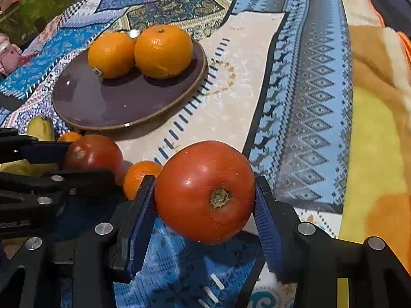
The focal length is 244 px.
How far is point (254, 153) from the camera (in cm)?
19.4
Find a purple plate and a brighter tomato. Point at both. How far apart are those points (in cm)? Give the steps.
Purple plate: pixel (116, 103), depth ≈ 26.1 cm
Brighter tomato: pixel (205, 191), depth ≈ 9.2 cm
Offset across the image ≈ 11.1 cm
Depth offset = 26.1 − 9.2 = 16.9 cm
Straight-line distance = √(offset across the image² + depth offset²) = √(11.1² + 16.9²) = 20.2 cm
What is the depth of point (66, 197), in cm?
12.6
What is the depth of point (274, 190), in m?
0.170
